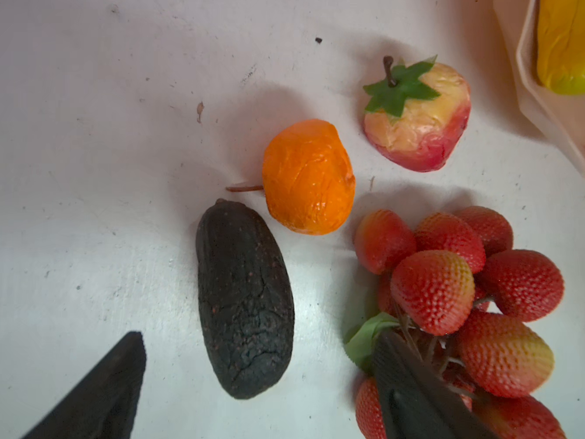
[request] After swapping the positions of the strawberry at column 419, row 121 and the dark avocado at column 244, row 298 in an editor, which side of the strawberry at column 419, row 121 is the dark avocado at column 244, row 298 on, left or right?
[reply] Right.
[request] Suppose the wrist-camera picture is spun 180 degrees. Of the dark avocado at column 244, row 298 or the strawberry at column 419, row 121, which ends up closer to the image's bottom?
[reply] The strawberry.
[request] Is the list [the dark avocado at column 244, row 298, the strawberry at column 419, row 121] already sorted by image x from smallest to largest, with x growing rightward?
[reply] Yes.
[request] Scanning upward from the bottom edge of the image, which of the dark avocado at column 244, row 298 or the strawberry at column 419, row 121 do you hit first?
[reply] The dark avocado.
